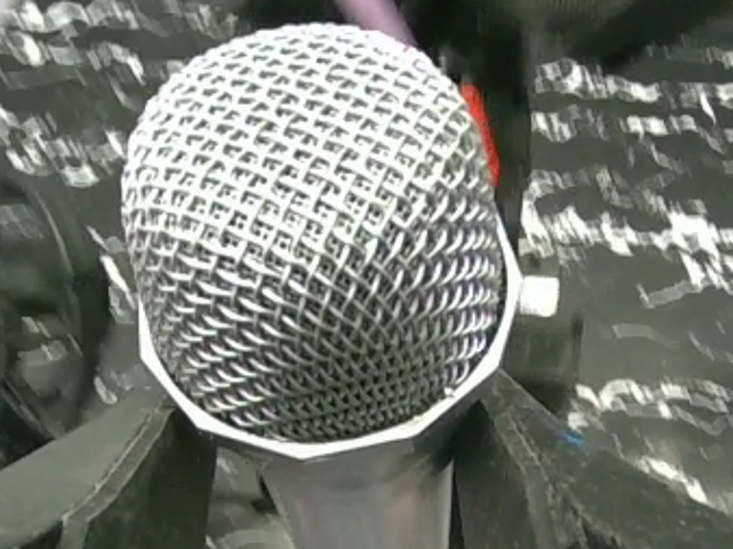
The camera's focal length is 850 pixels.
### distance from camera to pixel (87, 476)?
0.086 m

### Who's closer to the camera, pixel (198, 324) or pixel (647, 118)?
pixel (198, 324)

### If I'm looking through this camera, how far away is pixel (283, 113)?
0.086 m

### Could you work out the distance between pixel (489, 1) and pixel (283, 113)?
0.170 m

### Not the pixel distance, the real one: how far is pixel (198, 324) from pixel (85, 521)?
0.022 m

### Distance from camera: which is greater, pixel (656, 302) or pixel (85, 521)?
pixel (656, 302)

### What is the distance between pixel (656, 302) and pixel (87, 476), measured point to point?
0.572 m

